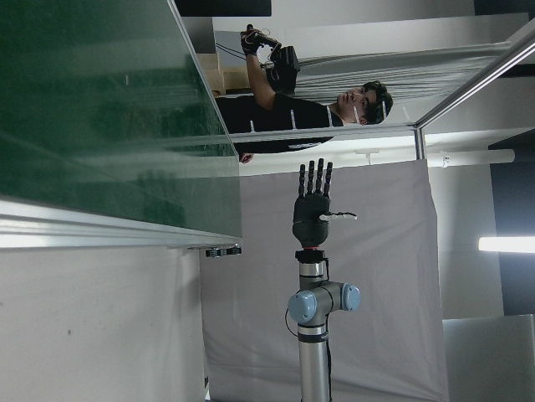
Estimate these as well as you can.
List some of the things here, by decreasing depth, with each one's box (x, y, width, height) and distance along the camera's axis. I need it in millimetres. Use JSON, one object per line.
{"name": "white pleated curtain", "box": [295, 42, 215, 63], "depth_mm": 2644}
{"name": "gray fabric curtain", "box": [201, 161, 247, 241], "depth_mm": 1511}
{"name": "black motion capture glove", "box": [293, 158, 64, 90], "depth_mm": 1185}
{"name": "aluminum frame", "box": [231, 25, 304, 134], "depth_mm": 915}
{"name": "aluminum frame", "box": [0, 200, 241, 49], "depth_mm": 162}

